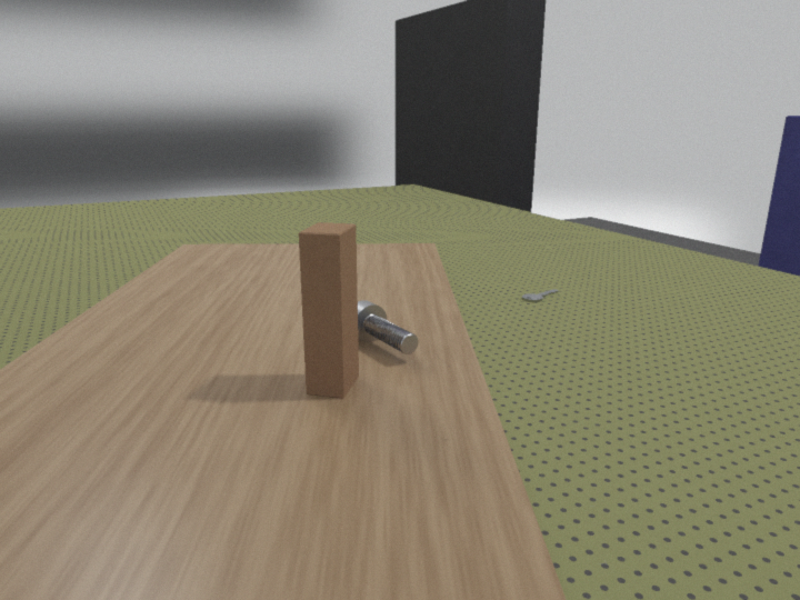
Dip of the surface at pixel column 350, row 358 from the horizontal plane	90°
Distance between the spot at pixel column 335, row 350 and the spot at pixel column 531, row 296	27.6 cm
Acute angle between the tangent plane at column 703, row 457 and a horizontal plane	0°
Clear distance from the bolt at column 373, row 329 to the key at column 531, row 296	16.7 cm
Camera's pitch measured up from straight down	72°
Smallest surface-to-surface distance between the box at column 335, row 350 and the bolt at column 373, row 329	3.4 cm
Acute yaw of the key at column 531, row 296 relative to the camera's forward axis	50°
